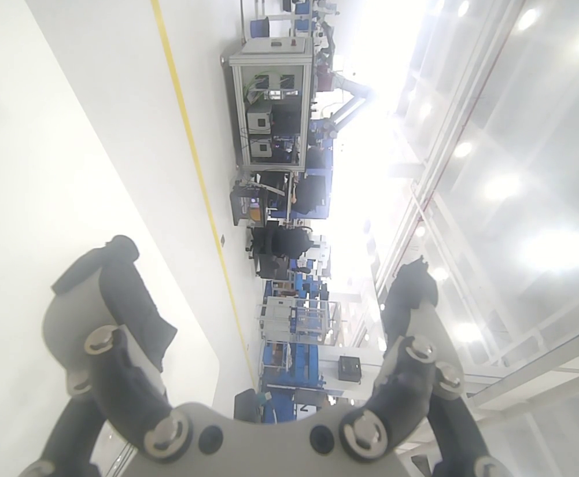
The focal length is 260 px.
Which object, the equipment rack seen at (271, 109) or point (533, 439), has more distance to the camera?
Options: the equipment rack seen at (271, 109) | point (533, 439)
point (533, 439)
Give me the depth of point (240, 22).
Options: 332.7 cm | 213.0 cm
332.7 cm
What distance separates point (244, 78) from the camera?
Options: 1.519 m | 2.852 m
2.852 m
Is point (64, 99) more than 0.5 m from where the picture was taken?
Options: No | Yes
No
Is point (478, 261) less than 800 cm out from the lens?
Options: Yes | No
Yes
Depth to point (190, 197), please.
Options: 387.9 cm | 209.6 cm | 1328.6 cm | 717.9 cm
209.6 cm
